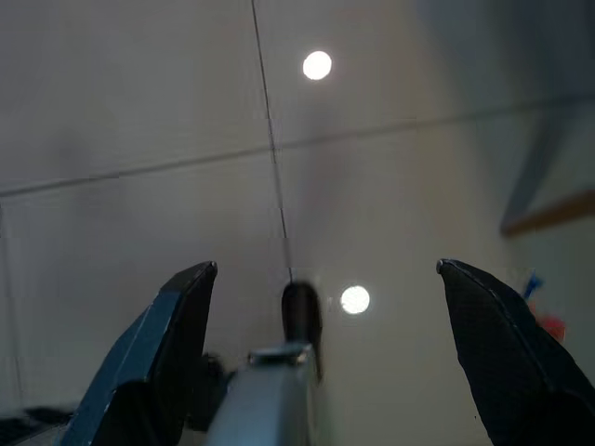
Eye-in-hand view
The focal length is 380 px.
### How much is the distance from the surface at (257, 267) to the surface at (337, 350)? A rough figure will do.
Roughly 203 mm.

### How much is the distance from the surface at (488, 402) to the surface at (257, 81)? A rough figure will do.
Roughly 691 mm.

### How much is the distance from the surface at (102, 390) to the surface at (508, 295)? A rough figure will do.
Roughly 87 mm.

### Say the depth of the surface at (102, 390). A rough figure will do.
Around 67 mm.

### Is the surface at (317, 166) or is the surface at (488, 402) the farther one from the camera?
That's the surface at (317, 166).

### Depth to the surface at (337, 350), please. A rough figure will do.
Its depth is about 653 mm.

